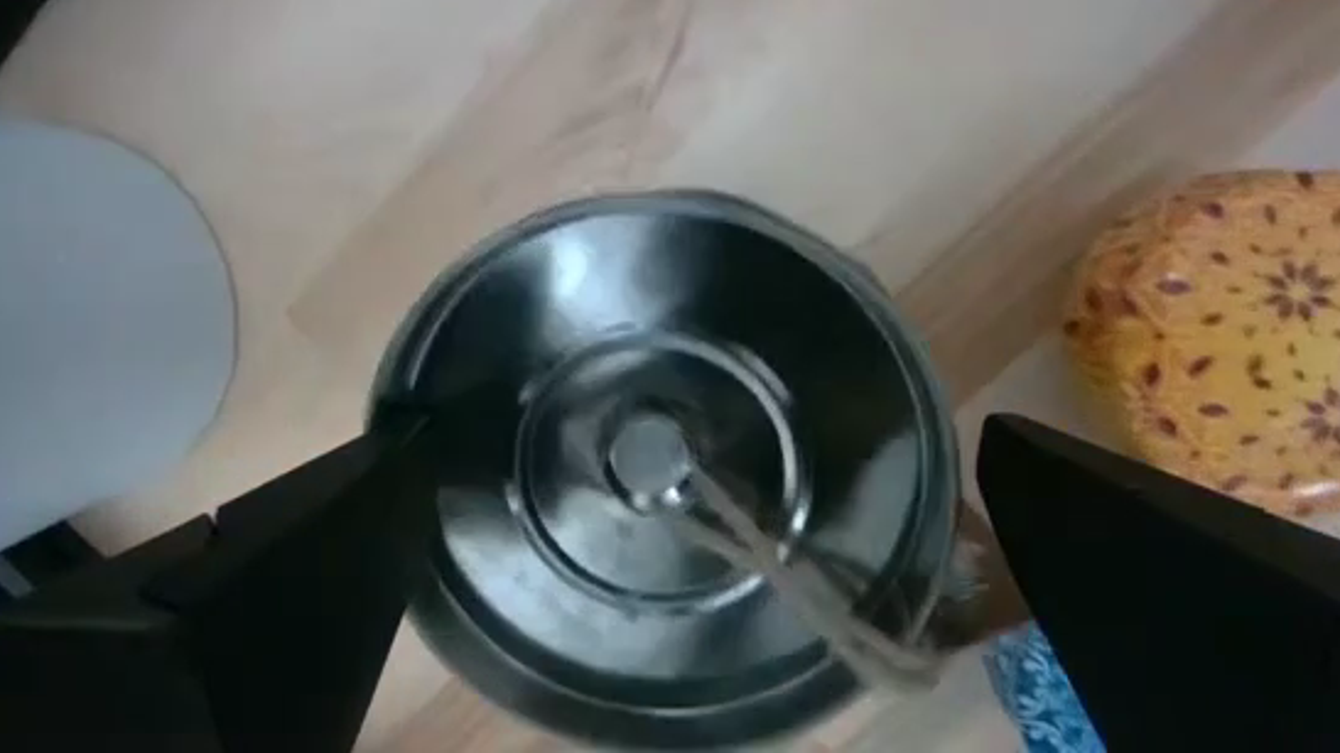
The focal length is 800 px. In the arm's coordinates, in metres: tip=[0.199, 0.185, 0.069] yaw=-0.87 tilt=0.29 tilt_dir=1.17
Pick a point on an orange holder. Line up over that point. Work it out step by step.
Orange holder: pixel (1262, 339)
Spot straight below the gripper: (714, 459)
Error right in the picture ≈ 0.091 m
Error up in the picture ≈ 0.013 m
Picture right, in the arm's axes = (cos(yaw), sin(yaw)) = (cos(-0.87), sin(-0.87)) = (0.645, -0.764)
Picture up, in the arm's axes = (-sin(yaw), cos(yaw)) = (0.764, 0.645)
Move = error right · picture right + error up · picture up = 0.091 · (0.645, -0.764) + 0.013 · (0.764, 0.645) = (0.069, -0.061) m
New position = tip + move = (0.199, 0.185) + (0.069, -0.061) = (0.268, 0.124) m
Length of the move = √(0.069² + (-0.061)²) = 0.092 m
Lined up before the move (within 0.02 m)? 0.092 ≥ 0.02, so no
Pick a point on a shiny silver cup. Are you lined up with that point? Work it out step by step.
Shiny silver cup: pixel (663, 459)
Spot straight below the gripper: (714, 459)
Error right in the picture ≈ -0.005 m
Error up in the picture ≈ 0.003 m
Picture right, in the arm's axes = (cos(yaw), sin(yaw)) = (cos(-0.87), sin(-0.87)) = (0.645, -0.764)
Picture up, in the arm's axes = (-sin(yaw), cos(yaw)) = (0.764, 0.645)
Move = error right · picture right + error up · picture up = -0.005 · (0.645, -0.764) + 0.003 · (0.764, 0.645) = (-0.001, 0.006) m
New position = tip + move = (0.199, 0.185) + (-0.001, 0.006) = (0.198, 0.191) m
Length of the move = √((-0.001)² + 0.006²) = 0.006 m
Lined up (within 0.02 m)? 0.006 < 0.02, so yes
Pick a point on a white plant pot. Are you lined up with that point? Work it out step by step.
White plant pot: pixel (23, 361)
Spot straight below the gripper: (714, 459)
Error right in the picture ≈ -0.117 m
Error up in the picture ≈ 0.011 m
Picture right, in the arm's axes = (cos(yaw), sin(yaw)) = (cos(-0.87), sin(-0.87)) = (0.645, -0.764)
Picture up, in the arm's axes = (-sin(yaw), cos(yaw)) = (0.764, 0.645)
Move = error right · picture right + error up · picture up = -0.117 · (0.645, -0.764) + 0.011 · (0.764, 0.645) = (-0.067, 0.096) m
New position = tip + move = (0.199, 0.185) + (-0.067, 0.096) = (0.132, 0.281) m
Length of the move = √((-0.067)² + 0.096²) = 0.117 m
Lined up (within 0.02 m)? 0.117 ≥ 0.02, so no
